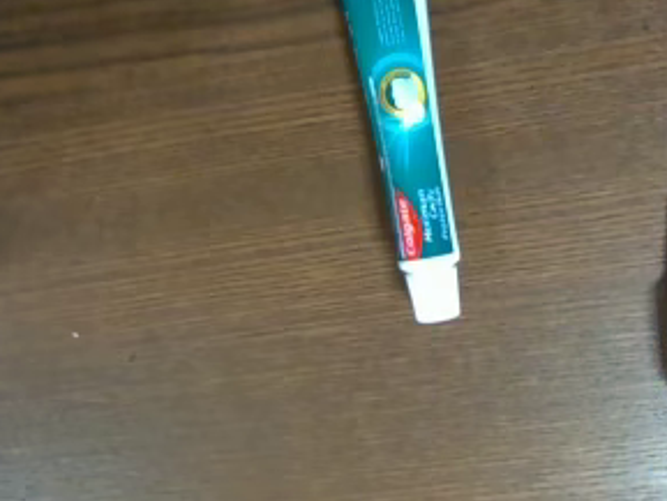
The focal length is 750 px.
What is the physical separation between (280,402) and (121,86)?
13.0cm

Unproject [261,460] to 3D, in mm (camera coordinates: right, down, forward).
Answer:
(-28, 83, 298)

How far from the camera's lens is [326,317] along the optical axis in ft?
0.931

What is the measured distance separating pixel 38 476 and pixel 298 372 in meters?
0.118

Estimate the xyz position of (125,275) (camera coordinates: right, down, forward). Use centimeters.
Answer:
(-7.7, 1.0, 29.4)

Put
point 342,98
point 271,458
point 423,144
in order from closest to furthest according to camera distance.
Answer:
point 423,144, point 342,98, point 271,458

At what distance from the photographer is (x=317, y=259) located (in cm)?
28.1

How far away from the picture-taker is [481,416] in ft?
0.920

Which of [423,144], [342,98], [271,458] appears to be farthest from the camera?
[271,458]

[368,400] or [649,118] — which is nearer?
[649,118]

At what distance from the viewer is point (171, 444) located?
303 millimetres

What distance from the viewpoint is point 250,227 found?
0.927 ft

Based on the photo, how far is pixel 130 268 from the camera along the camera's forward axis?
293 mm

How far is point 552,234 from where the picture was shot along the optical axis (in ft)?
0.869

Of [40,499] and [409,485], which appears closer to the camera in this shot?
[409,485]

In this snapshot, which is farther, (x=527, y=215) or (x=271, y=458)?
(x=271, y=458)

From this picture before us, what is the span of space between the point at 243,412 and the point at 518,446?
108 millimetres

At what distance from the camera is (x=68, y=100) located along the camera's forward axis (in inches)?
11.26

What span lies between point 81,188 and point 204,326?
67 millimetres

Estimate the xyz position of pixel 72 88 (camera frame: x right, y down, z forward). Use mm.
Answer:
(-92, -57, 285)

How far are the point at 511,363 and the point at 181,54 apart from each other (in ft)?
0.536

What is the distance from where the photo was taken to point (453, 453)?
0.284 m

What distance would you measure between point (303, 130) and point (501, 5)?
81 millimetres
